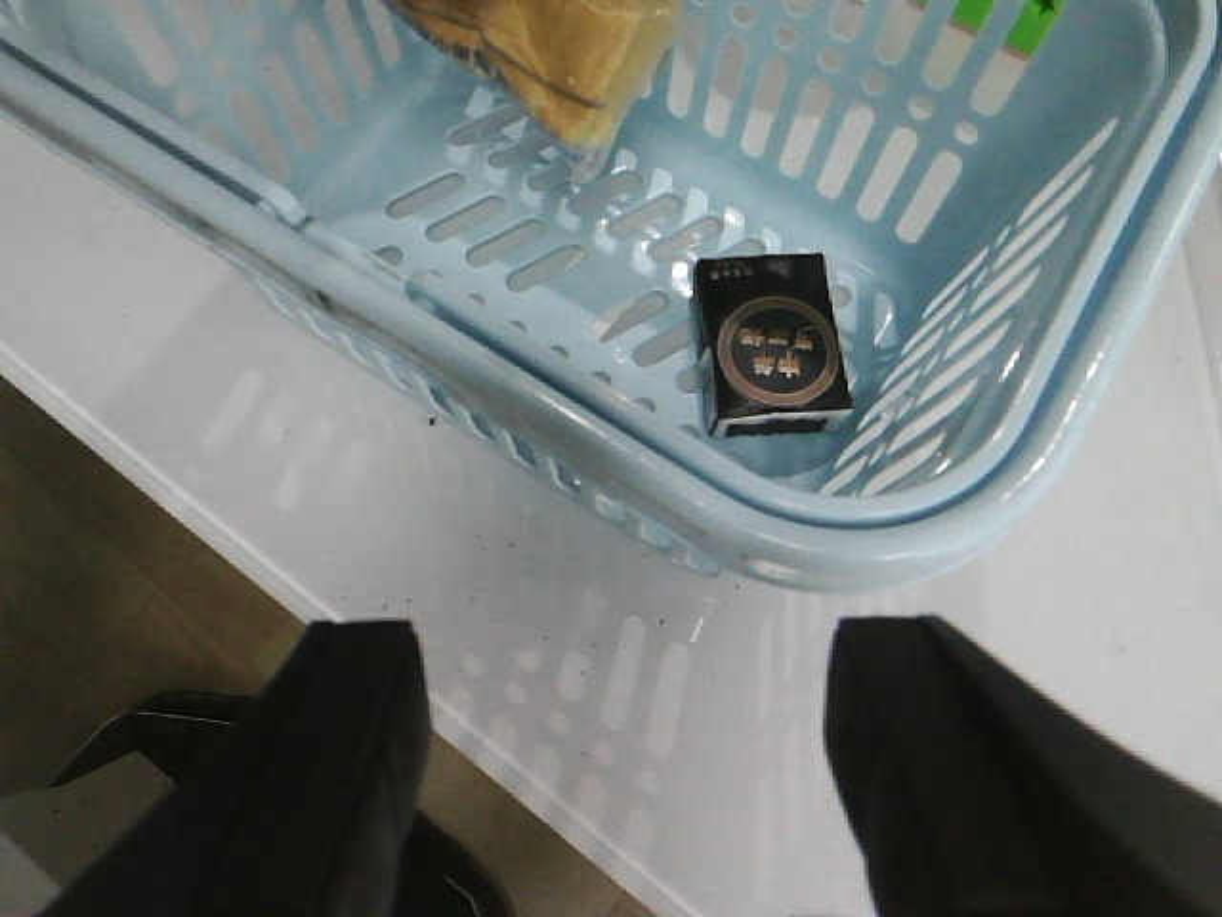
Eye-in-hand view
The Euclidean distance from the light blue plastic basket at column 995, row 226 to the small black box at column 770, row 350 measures 93 millimetres.
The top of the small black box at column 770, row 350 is 34 millimetres above the table.
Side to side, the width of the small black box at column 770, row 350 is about 56 millimetres.
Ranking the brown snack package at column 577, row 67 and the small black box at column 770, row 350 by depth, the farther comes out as the small black box.
